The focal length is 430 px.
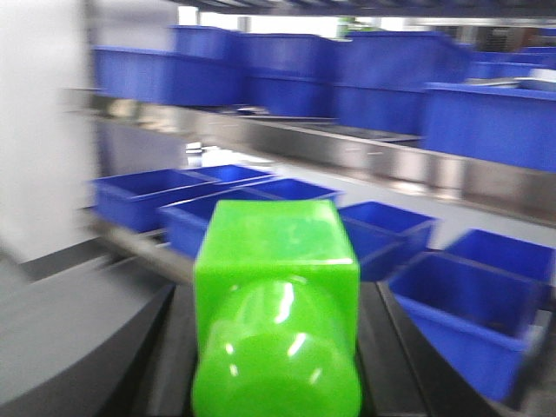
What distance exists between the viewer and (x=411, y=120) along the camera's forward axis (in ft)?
4.912

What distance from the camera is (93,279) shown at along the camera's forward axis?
2027mm

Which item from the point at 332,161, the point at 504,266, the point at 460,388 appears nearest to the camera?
the point at 460,388

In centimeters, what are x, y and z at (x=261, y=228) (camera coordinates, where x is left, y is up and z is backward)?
(0.1, -1.0, -10.5)

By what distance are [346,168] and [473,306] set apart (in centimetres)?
57.7

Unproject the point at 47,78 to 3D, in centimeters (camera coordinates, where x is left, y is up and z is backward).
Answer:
(85.8, 43.1, -168.5)

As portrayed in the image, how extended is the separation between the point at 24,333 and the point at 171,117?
1.011 m

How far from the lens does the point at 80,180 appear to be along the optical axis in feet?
6.295

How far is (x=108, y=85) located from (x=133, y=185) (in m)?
0.530

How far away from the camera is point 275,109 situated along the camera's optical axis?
1.742 m

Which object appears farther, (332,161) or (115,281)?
(115,281)

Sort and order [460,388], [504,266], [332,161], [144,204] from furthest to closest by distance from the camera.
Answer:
[144,204]
[504,266]
[332,161]
[460,388]

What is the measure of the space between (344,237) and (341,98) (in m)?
1.582

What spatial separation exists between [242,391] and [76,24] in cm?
193.1

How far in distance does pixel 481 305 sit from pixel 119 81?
135.2 centimetres

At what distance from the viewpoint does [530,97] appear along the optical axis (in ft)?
2.851

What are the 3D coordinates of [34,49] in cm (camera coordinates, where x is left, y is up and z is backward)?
(88.3, 52.8, -163.6)

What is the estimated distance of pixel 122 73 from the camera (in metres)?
1.491

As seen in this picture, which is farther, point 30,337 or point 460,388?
point 30,337

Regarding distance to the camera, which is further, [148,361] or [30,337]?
[30,337]

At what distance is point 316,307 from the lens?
8.6 centimetres

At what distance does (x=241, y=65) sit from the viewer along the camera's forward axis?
5.670 ft

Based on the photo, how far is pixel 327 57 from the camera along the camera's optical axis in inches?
66.97
